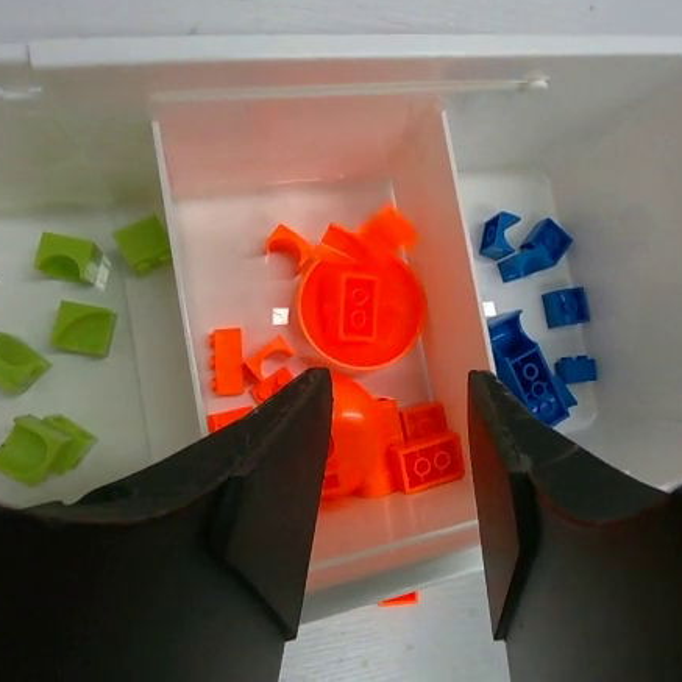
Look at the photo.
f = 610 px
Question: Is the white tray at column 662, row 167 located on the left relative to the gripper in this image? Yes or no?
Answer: no

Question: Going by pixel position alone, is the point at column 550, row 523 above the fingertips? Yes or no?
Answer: no

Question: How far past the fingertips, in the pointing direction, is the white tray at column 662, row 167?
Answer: 9.9 centimeters

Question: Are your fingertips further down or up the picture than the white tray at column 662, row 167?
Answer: down

